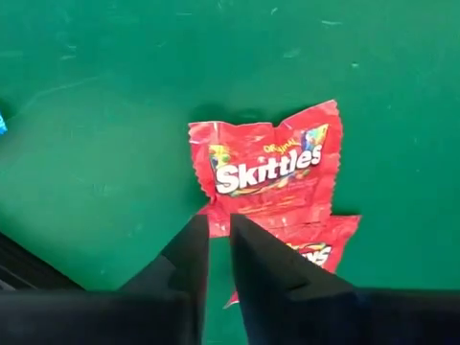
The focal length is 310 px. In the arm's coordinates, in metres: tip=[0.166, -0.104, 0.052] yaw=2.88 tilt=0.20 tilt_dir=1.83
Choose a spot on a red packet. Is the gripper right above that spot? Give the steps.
Red packet: at (264, 166)
Where the gripper would land: (205, 169)
Offset right in the image ~ 0.029 m
Offset up in the image ~ 0.001 m
Image right, in the arm's axes = (cos(yaw), sin(yaw)) = (cos(2.88), sin(2.88)) = (-0.966, 0.259)
Image up, in the arm's axes = (-sin(yaw), cos(yaw)) = (-0.259, -0.966)
Move = offset right * image right + offset up * image up = 0.029 * (-0.966, 0.259) + 0.001 * (-0.259, -0.966) = (-0.028, 0.007) m
Target = tip + move = (0.166, -0.104) + (-0.028, 0.007) = (0.138, -0.097) m
Distance to move = sqrt((-0.028)**2 + 0.007**2) = 0.029 m
Lined up (within 0.02 m)? 0.029 >= 0.02, so no
